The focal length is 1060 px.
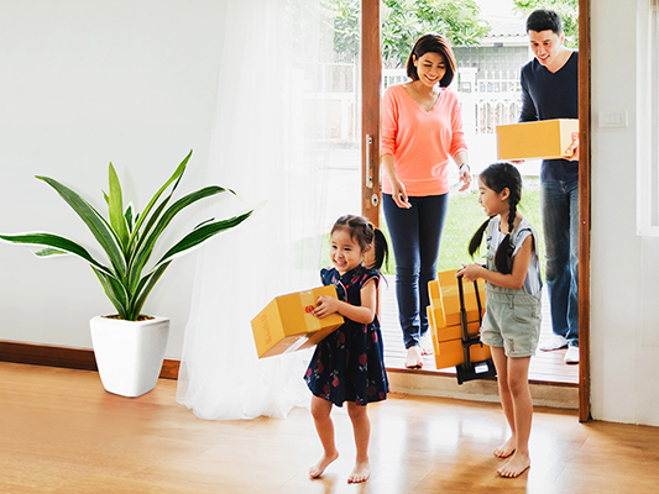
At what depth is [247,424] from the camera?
12.4ft

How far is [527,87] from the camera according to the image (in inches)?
181

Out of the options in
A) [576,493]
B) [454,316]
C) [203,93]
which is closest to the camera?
[576,493]

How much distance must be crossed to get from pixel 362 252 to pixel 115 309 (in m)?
1.75

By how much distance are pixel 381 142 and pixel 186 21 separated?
0.95 meters

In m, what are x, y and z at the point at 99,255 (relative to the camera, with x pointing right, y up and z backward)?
(-1.01, -0.04, -4.56)

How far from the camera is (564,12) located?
4.85 meters

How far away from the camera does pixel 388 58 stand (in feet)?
14.6

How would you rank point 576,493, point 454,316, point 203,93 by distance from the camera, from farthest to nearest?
1. point 203,93
2. point 454,316
3. point 576,493

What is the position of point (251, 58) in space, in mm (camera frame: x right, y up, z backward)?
(-294, 711, -3990)

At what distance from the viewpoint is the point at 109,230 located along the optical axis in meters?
4.31

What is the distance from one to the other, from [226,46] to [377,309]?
1426mm

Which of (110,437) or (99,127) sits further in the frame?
(99,127)

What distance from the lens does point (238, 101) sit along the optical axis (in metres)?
4.01

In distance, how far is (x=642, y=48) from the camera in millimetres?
3661

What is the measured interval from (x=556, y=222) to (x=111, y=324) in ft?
6.33

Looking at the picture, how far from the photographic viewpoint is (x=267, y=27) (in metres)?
3.97

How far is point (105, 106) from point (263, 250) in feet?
3.49

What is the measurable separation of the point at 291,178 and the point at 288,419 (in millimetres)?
892

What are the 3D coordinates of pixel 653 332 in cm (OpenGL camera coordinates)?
(108, -29, -377)

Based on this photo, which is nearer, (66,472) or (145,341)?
(66,472)

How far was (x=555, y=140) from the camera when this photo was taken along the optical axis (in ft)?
14.0

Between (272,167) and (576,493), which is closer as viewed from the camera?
(576,493)
